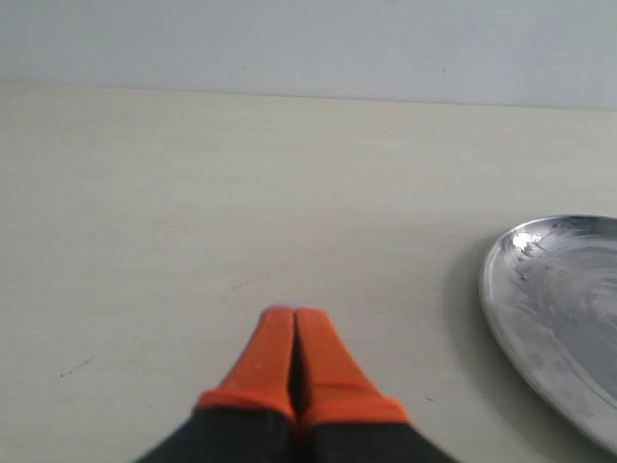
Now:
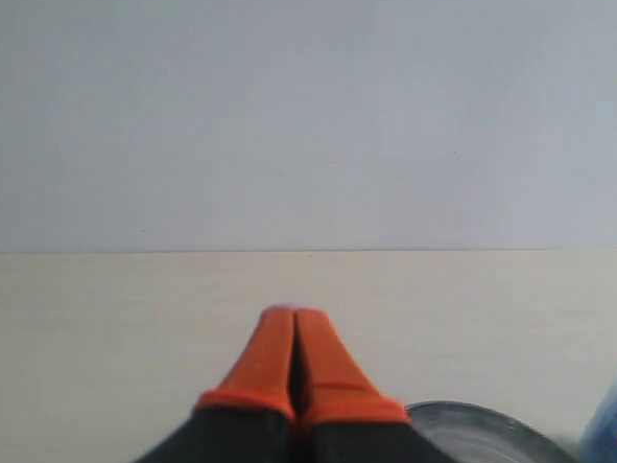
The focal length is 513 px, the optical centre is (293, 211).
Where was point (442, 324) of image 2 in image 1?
[582, 165]
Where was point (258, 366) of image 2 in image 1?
on the gripper
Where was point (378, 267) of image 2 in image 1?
[502, 118]
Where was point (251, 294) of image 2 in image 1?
[361, 129]
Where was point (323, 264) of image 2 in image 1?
[438, 113]
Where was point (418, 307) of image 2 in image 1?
[552, 150]
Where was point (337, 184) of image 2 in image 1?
[462, 15]
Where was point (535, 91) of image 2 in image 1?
out of view
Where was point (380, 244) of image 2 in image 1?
[504, 98]
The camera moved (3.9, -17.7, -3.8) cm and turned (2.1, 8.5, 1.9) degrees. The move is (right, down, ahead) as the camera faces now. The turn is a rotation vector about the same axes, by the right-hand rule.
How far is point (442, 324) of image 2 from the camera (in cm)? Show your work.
Match in image 1: (582, 165)
Lens distortion: small
Corrected for the turn = (582, 165) rotated by (-2.1, -8.5, -1.9) degrees = (487, 179)
Disparity in y = 179 − 324 = -145 px
Pixels from centre = 179 − 211 = -32 px
Depth = (focal length × move down − pixels from centre × move ahead) / disparity = (513 × (-17.7) − (-32) × (-3.8)) / (-145) = (-9080.1 − 121.6) / (-145) = -9201.7 / (-145) = 63.5 cm
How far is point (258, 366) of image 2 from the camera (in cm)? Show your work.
Match in image 1: it moves with the camera, so can't triangulate
Depth by eye ≈ 8.9 cm
